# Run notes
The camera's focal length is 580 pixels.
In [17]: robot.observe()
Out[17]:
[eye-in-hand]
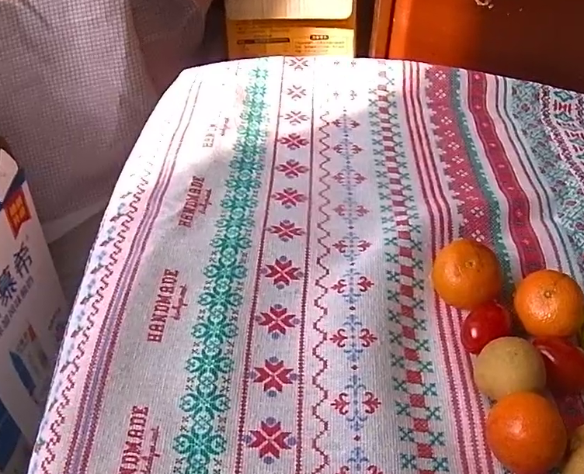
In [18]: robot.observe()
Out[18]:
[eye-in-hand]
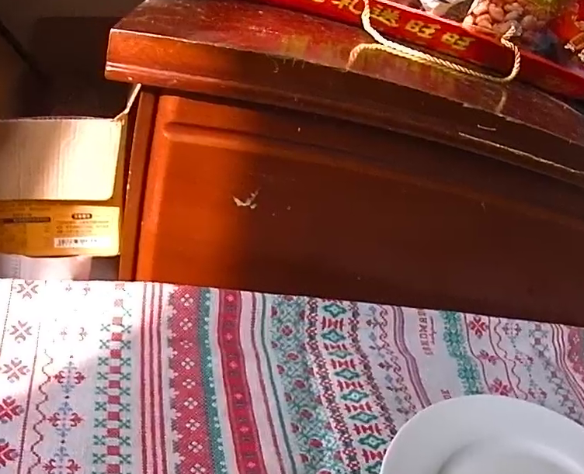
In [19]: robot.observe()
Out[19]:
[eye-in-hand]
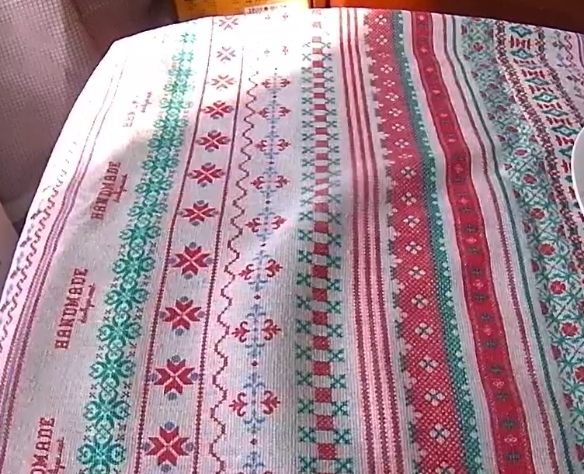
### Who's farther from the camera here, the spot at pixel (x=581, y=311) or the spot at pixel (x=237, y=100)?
spot at pixel (x=237, y=100)

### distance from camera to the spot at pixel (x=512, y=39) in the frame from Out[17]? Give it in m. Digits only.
0.408

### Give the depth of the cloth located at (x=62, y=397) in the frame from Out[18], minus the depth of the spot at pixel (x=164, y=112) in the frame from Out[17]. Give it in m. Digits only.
-0.100

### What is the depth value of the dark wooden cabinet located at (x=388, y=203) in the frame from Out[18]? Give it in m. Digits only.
0.378

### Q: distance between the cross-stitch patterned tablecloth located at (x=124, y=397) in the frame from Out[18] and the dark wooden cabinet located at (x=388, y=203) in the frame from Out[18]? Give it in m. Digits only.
0.205

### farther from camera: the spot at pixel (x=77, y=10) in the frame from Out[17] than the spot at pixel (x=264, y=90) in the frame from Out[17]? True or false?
true

